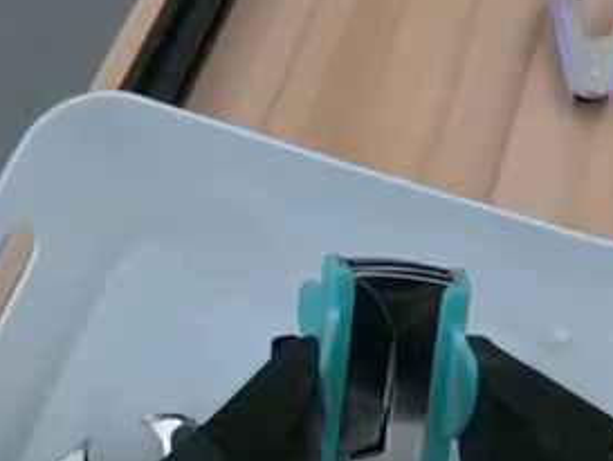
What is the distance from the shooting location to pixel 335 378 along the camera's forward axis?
101mm

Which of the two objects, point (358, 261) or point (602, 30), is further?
point (602, 30)

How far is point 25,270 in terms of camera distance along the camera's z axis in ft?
0.730

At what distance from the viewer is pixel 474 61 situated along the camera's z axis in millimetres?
311

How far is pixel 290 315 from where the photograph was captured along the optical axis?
0.864 ft

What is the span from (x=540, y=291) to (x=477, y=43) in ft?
0.463

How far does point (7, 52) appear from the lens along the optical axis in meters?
1.347

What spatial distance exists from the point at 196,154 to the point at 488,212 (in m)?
0.087

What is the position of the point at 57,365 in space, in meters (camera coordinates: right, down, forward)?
(-0.085, 0.046, 0.251)

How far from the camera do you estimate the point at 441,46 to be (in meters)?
0.314

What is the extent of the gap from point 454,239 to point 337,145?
98 mm

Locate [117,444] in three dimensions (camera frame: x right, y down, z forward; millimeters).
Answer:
(-59, 67, 229)

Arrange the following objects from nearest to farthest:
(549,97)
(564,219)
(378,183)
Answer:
(378,183) → (564,219) → (549,97)

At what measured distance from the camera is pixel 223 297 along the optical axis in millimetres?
267

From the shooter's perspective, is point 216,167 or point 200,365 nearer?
point 216,167

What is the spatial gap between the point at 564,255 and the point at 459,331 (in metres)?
0.108

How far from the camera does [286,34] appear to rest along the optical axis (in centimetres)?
31.7

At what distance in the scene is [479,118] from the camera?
0.300m

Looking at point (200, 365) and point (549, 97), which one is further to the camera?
point (549, 97)

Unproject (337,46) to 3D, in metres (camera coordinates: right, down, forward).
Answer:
(0.014, -0.079, 0.314)

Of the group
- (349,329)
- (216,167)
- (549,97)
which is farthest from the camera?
(549,97)

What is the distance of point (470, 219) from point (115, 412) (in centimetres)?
13.9

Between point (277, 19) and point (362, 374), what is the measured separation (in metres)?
0.244
